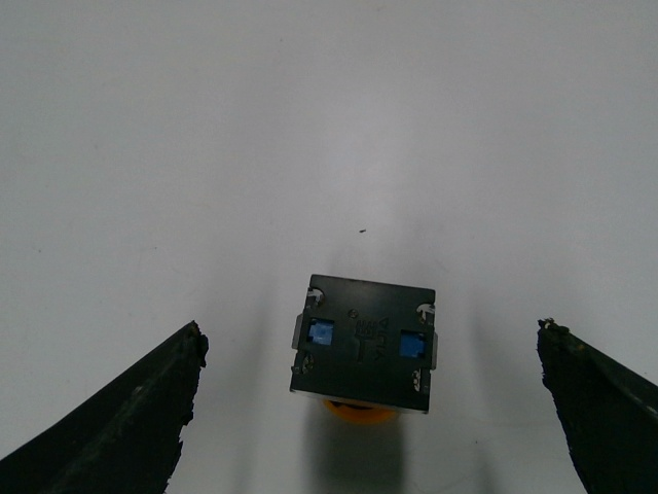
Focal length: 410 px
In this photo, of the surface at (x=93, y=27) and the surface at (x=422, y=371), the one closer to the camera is the surface at (x=422, y=371).
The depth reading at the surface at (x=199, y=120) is 247 millimeters.
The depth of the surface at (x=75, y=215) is 225 millimeters.
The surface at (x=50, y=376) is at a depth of 189 millimeters.
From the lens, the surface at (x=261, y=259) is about 206 millimeters away.
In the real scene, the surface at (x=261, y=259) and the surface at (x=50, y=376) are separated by 111 millimeters, point to point.
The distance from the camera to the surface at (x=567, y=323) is 185 millimeters.
